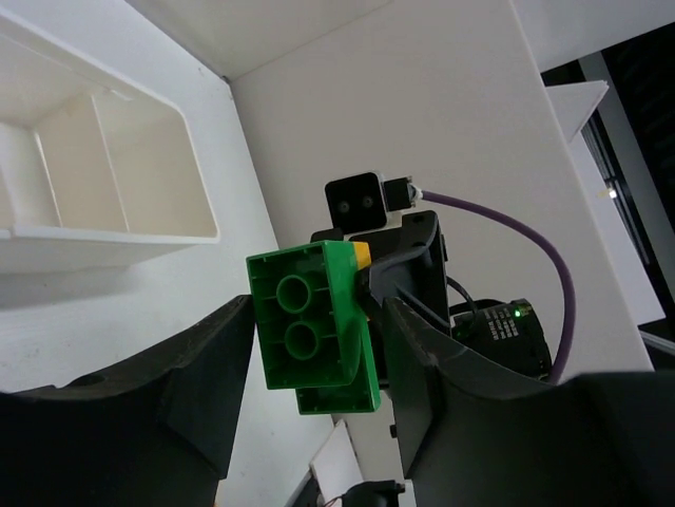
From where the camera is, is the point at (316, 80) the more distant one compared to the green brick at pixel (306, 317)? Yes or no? yes
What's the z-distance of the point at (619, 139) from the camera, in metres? Roughly 3.299 metres.
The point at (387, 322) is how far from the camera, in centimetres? It's 13.0 centimetres away.
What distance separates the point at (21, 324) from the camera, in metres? Depth: 0.284 metres.
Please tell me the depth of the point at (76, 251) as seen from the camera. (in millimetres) Estimated at 268 millimetres.
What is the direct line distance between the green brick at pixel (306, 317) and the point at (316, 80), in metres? Somewhere around 0.767 metres.
